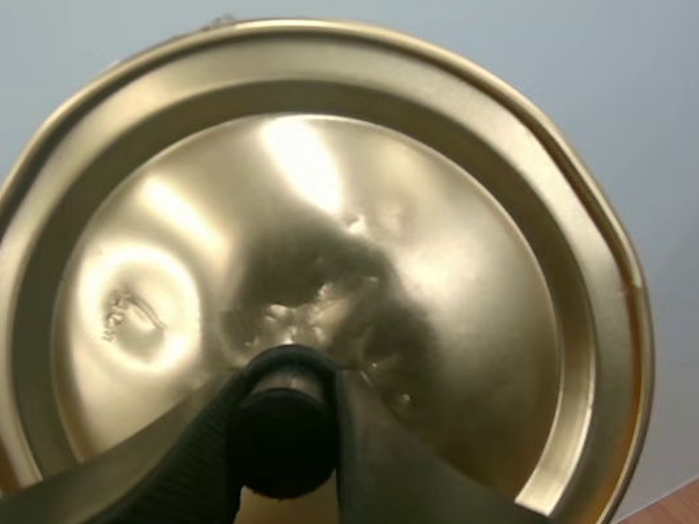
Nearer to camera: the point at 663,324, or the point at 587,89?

point at 587,89

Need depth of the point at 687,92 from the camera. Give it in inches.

15.2

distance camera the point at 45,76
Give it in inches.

11.7

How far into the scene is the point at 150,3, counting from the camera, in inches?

11.6

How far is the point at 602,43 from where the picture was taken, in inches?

14.1

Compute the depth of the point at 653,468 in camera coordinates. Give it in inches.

21.7

